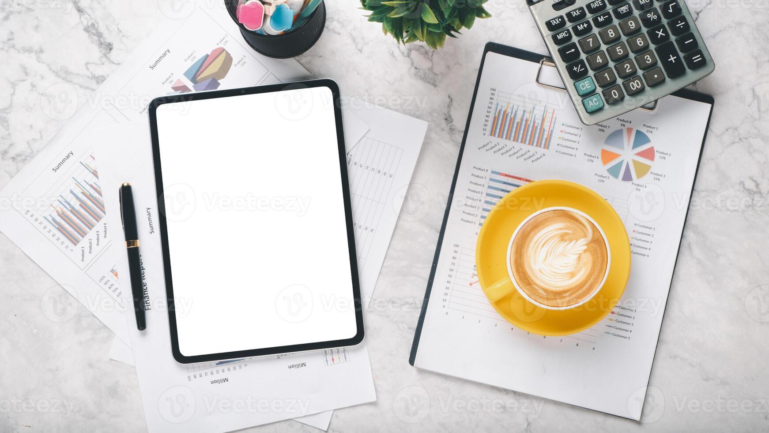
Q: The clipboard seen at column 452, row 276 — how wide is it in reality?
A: It's about 8.8 inches across.
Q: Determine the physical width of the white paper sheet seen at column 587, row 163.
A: 8.5 inches
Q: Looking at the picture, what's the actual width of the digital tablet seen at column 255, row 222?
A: 7.0 inches wide.
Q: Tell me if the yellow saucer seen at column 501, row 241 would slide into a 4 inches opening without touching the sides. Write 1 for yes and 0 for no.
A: 0
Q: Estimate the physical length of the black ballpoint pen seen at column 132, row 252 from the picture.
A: Estimated 5.4 inches.
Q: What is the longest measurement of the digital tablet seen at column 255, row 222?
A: Estimated 9.8 inches.
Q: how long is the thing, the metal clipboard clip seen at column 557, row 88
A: Approximately 4.6 inches.
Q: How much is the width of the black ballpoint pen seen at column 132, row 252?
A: It measures about 0.4 inches.
